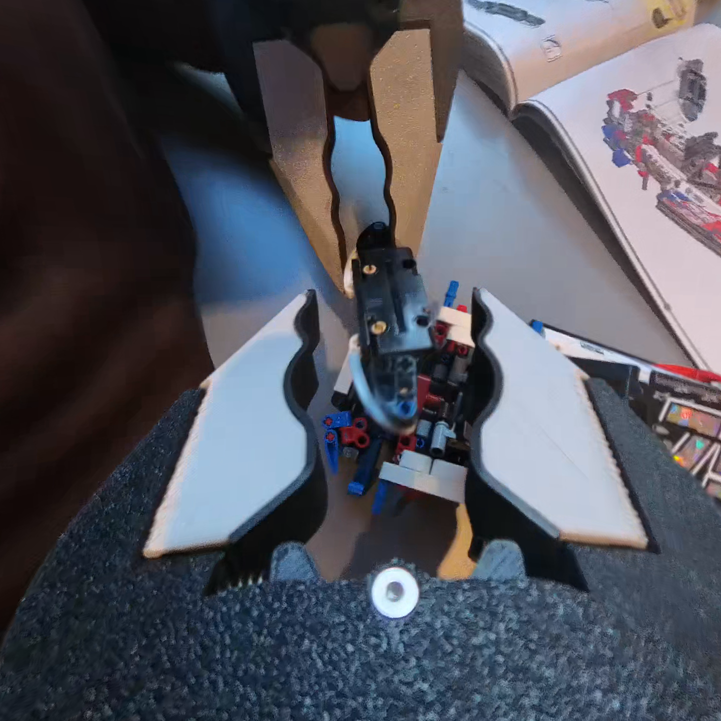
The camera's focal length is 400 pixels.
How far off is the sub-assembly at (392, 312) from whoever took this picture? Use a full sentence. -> The estimated depth of the sub-assembly at (392, 312) from the camera is 149 millimeters.
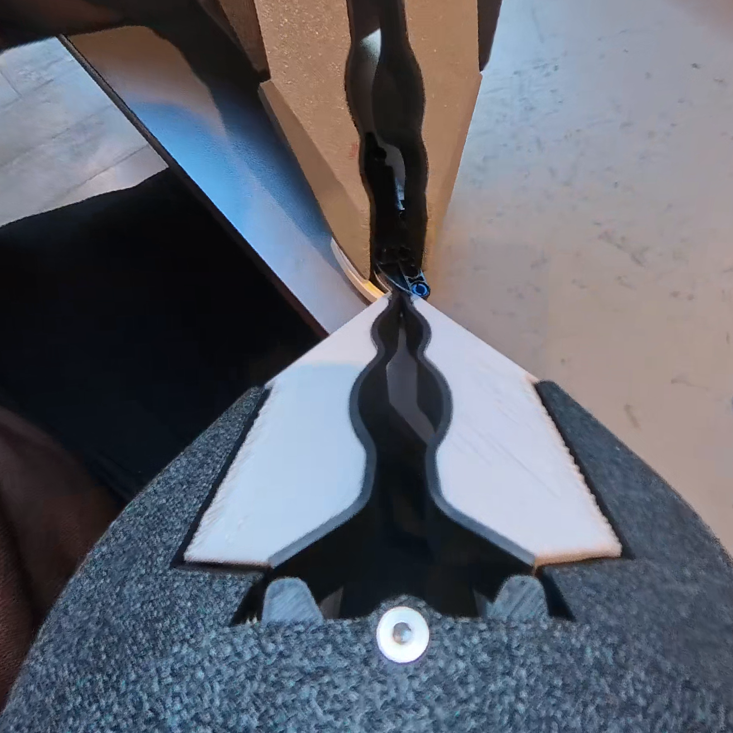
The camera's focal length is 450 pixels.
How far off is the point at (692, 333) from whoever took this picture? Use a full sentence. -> The estimated depth of the point at (692, 333) from the camera is 154 millimeters.
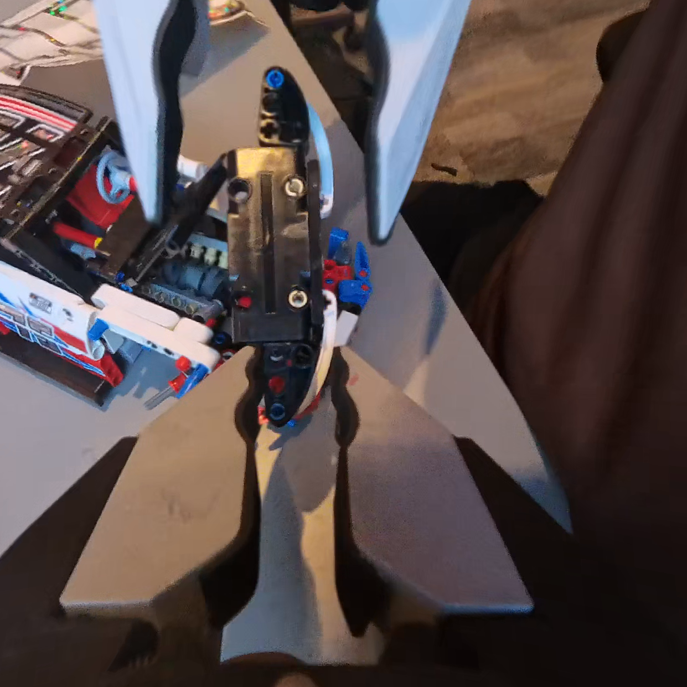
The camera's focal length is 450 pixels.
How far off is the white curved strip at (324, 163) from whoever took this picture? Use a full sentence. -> The estimated depth of the white curved strip at (324, 163) from the camera is 145 millimeters.
